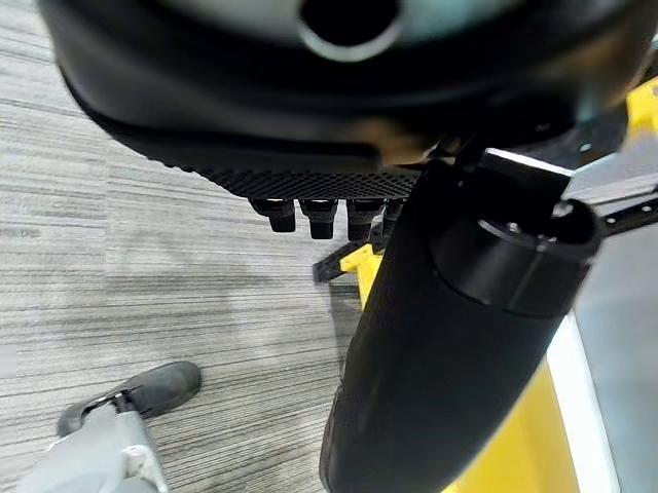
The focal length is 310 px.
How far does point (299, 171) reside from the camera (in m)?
0.074

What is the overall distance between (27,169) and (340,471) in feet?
2.112

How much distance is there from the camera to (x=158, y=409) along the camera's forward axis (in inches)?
18.13

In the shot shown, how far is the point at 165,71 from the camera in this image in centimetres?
4.7

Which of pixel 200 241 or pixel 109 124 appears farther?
pixel 200 241

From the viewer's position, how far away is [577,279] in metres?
0.056

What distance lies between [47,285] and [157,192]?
0.212 meters

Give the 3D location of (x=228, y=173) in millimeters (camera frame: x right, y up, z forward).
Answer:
(-30, 21, 81)

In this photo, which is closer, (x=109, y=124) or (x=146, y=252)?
(x=109, y=124)

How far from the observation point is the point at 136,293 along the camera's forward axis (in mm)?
502

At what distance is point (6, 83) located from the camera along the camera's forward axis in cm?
47.8

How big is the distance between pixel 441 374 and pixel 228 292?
0.562 m

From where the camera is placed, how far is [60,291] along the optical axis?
1.499 feet

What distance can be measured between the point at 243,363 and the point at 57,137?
477mm

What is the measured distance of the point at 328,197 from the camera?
100 millimetres

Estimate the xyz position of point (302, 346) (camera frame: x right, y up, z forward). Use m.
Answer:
(-0.082, -0.181, 0.617)

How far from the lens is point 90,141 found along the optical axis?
52.1 centimetres

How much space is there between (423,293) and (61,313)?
0.583m

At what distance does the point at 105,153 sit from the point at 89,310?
26.3 centimetres

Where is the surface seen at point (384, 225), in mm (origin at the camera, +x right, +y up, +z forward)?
(22, 17, 172)
